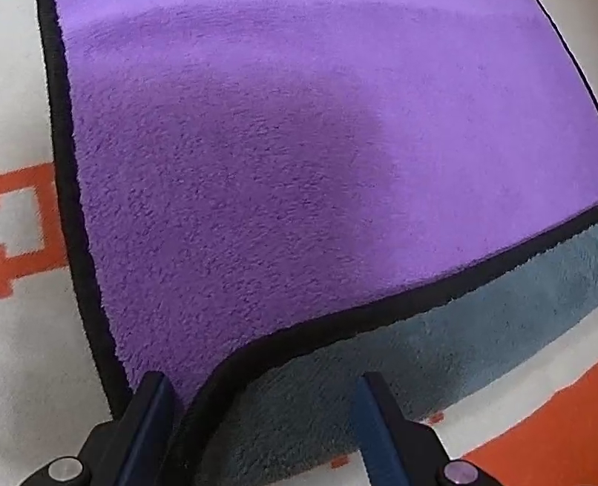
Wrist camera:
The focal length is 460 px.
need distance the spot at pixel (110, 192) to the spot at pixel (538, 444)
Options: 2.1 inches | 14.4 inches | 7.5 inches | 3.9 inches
7.5 inches
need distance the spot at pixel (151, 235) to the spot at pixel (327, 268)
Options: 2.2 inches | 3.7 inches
2.2 inches
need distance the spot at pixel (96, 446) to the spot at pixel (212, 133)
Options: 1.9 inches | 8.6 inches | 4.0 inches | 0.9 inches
4.0 inches
